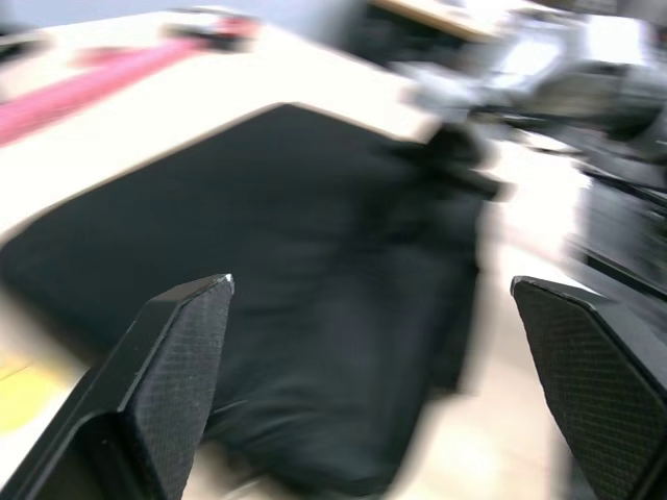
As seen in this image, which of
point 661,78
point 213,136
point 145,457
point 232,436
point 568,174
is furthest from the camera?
point 568,174

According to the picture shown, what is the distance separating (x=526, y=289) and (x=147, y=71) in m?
0.595

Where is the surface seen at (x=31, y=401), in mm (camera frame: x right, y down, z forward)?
(-156, 80, 212)

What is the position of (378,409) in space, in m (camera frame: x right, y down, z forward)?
(0.025, 0.085, 0.213)

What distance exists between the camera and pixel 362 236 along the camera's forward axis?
30.3cm

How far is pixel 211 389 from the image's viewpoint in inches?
3.33

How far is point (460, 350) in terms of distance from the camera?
0.276m

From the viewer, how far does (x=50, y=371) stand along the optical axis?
225 millimetres

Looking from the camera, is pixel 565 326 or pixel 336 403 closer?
pixel 565 326

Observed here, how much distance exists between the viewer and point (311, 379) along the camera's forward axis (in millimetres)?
215

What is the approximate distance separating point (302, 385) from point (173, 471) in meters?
0.151

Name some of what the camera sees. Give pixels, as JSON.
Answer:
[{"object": "bag", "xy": [312, 260]}]

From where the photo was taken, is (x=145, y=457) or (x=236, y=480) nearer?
(x=145, y=457)

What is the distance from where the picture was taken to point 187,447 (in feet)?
0.233

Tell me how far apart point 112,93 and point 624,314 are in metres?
0.564

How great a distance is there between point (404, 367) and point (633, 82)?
0.243 meters

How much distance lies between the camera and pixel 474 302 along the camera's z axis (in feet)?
1.032

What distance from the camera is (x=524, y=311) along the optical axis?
0.096m
